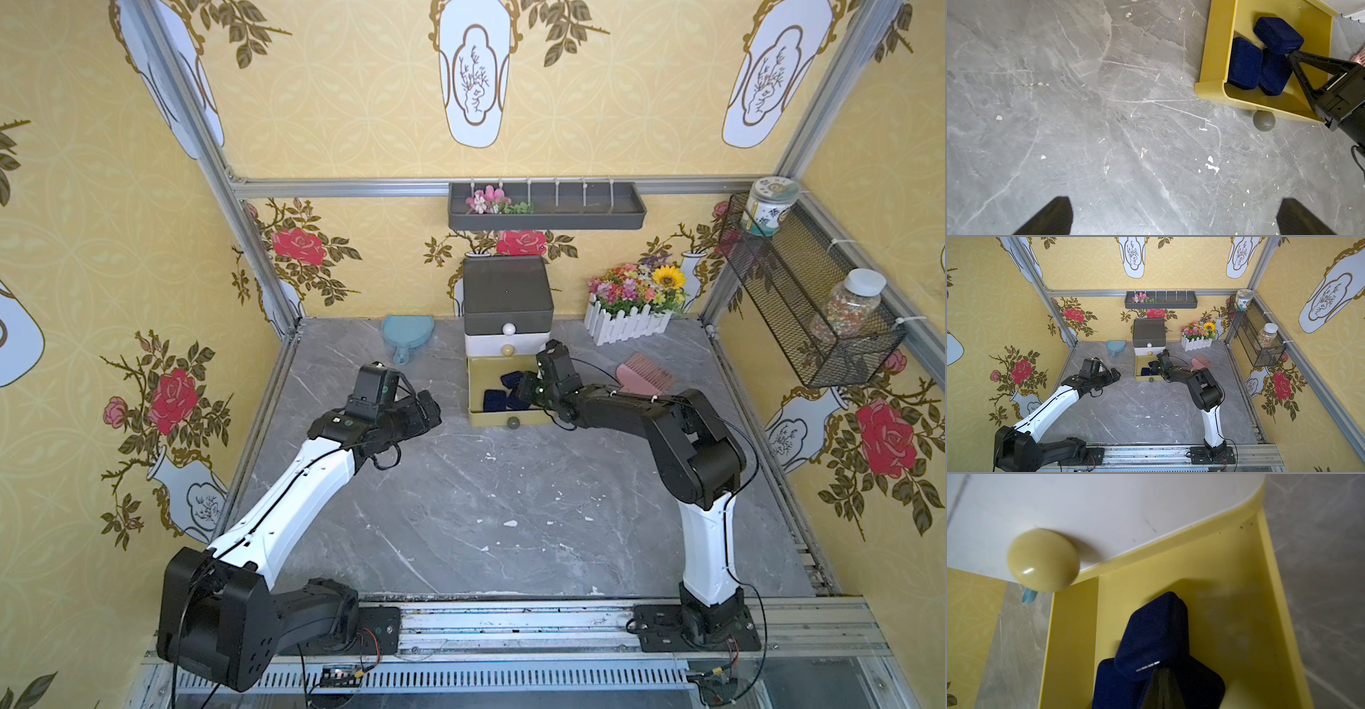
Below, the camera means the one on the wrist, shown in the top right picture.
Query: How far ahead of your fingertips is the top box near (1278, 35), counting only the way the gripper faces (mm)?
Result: About 242 mm, forward only.
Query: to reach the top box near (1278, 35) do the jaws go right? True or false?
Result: true
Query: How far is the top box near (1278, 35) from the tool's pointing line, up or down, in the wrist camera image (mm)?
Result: Target offset 9 mm up.
